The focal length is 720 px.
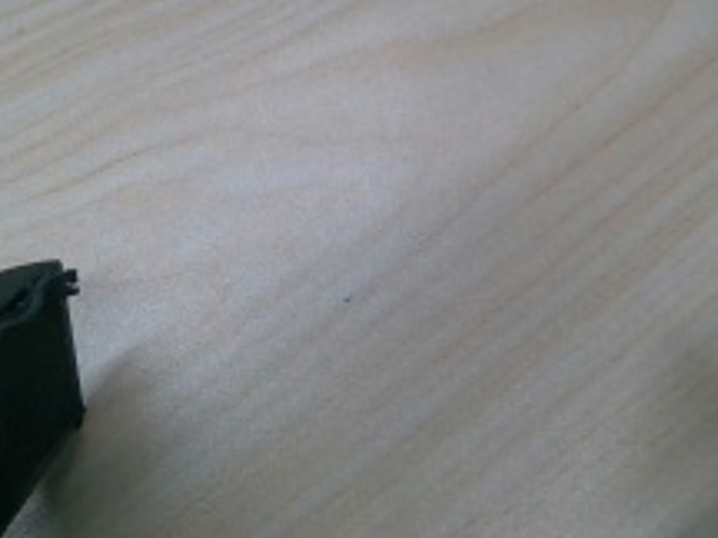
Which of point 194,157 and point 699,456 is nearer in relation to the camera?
point 699,456

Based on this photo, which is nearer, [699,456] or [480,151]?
[699,456]

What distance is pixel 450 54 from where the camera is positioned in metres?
0.124

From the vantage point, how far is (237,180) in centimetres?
11.4

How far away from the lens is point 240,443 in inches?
3.80

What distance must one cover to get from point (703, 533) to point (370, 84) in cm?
8.3

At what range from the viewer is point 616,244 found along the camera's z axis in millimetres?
108

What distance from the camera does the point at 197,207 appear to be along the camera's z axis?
112 millimetres

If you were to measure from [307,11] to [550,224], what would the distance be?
0.190 ft

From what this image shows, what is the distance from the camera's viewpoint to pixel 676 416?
9.8 cm

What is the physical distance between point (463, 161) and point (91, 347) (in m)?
0.063

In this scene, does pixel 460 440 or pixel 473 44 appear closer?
pixel 460 440

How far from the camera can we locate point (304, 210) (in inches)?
4.38

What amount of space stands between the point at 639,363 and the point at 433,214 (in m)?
0.037

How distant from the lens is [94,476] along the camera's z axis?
0.095 meters

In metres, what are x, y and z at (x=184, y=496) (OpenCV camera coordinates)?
(-0.023, 0.029, 0.094)

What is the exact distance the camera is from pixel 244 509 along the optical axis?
0.093 meters

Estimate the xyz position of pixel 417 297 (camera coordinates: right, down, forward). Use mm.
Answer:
(8, 4, 105)

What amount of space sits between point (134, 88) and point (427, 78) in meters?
0.050

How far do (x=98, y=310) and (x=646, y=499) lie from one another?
3.13 inches

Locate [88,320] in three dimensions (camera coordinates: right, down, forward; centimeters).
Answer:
(-3.9, 0.7, 10.4)
